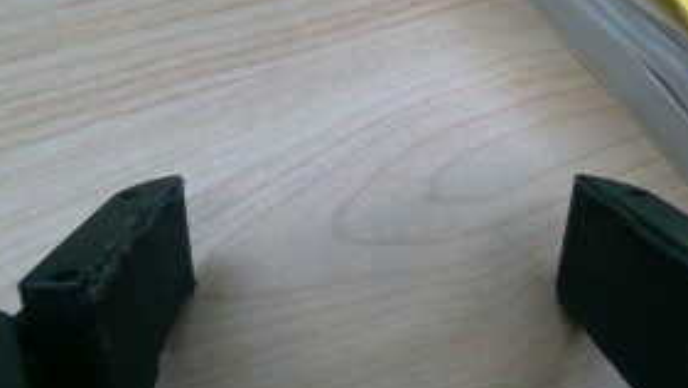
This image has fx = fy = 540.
depth from camera for point [67, 349]
Use centimeters. Return JSON.
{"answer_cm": 6.4}
How far is point [421, 241] away from point [67, 349], in centimeters? Return JSON.
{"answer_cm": 6.7}
As seen in the photo, which lies farther from the camera: point [109, 126] or point [568, 325]? Return JSON.
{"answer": "point [109, 126]"}
Checking: how far is point [421, 241] from my camera right now, in centimeters? Return JSON.
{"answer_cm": 10.8}
How far is point [318, 224] from me, looking through this camera, in centimeters? Return JSON.
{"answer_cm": 11.0}
